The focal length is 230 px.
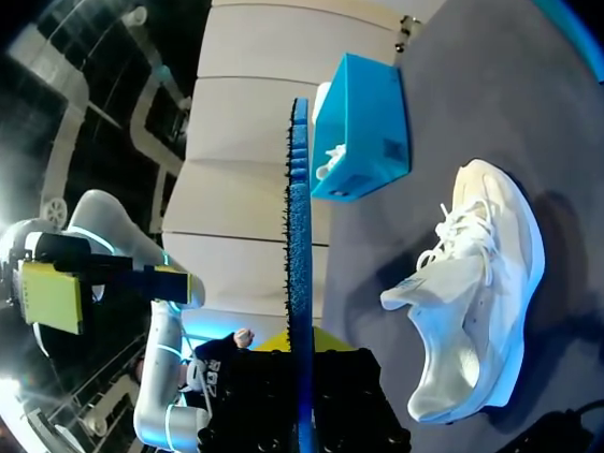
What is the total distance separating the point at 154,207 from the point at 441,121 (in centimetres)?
557.9

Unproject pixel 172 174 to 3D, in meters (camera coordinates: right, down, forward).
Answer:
(-3.141, -1.325, 4.783)

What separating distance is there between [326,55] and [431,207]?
1984mm

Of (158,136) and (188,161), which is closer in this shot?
(188,161)

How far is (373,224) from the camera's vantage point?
22.11 inches

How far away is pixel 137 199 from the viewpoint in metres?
3.884

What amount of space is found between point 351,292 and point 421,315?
0.473 metres

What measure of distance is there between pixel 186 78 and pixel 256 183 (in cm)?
423.9

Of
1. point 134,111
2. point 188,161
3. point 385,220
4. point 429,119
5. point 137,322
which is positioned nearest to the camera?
point 429,119

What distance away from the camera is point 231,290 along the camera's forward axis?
6.038 feet

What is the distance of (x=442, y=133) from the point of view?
30.9cm

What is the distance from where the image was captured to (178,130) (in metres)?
4.457

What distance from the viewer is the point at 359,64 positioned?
1.372 feet

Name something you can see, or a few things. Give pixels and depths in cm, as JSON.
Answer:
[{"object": "shoe", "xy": [473, 292], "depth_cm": 13.6}]

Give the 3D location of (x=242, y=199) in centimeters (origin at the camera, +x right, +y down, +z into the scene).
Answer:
(-48.2, -22.6, 178.6)

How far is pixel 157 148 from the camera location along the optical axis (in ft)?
13.624

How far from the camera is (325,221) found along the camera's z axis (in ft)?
6.018

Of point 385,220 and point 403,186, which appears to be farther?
point 385,220
